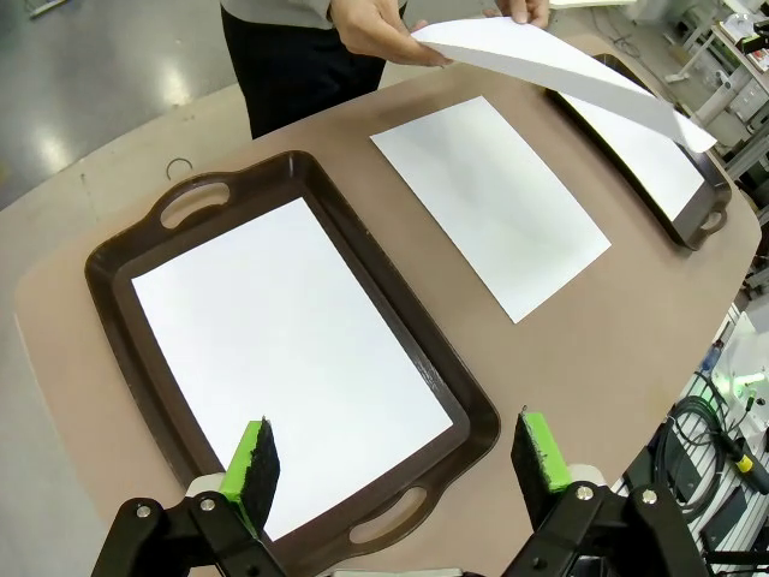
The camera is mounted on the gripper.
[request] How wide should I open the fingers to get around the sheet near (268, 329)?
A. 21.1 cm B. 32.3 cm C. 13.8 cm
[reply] A
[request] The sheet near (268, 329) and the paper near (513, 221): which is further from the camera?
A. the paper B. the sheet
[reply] A
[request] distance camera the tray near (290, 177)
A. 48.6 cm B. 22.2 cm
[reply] A
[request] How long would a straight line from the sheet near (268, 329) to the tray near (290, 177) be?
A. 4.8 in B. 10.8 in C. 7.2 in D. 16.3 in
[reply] C
